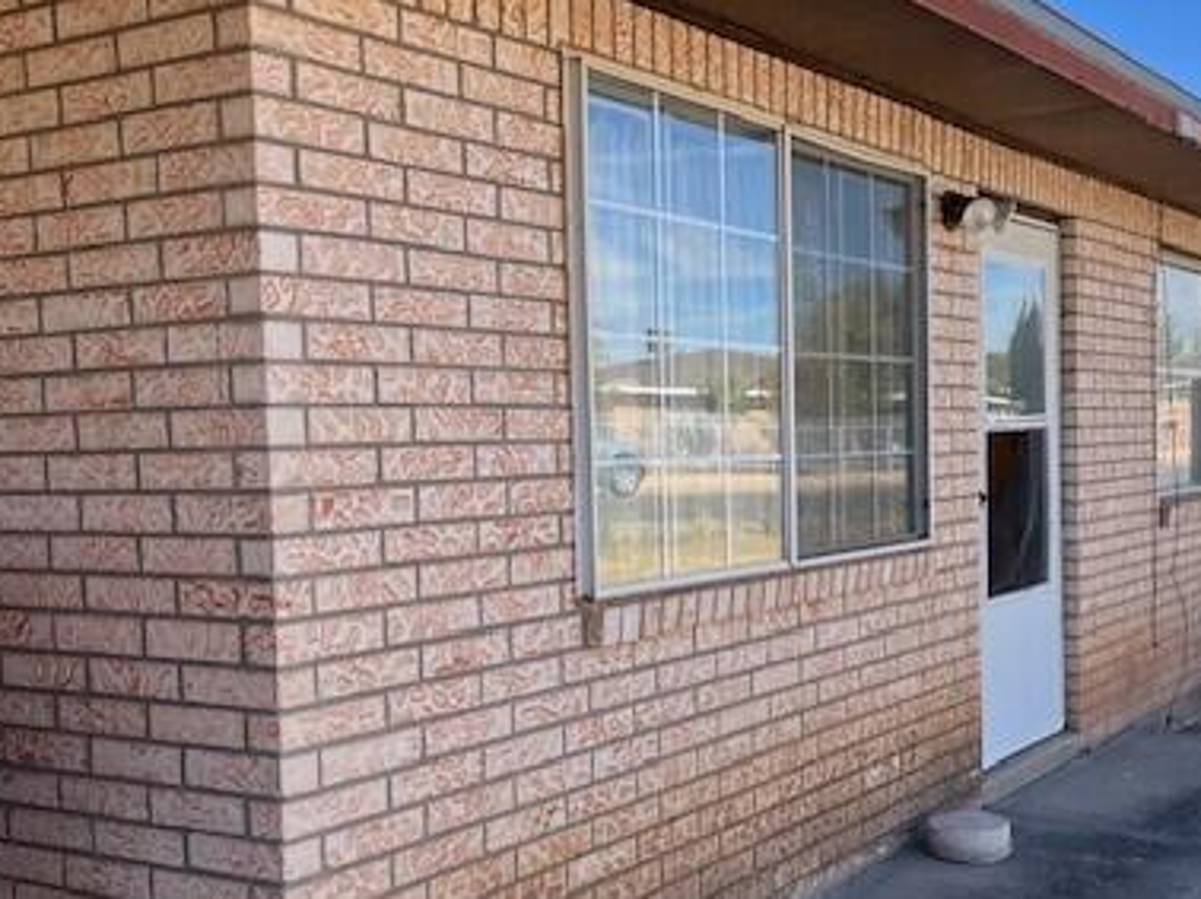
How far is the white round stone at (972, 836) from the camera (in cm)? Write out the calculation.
Edges: (921, 835), (1012, 835)
Actual span ≈ 32.8 cm
Span in pixels = 1012 − 921 = 91 px
Focal length ≈ 1390 px
Depth = focal length × actual span ÷ span in pixels = 1390 × 32.8 ÷ 91 = 501.0 cm
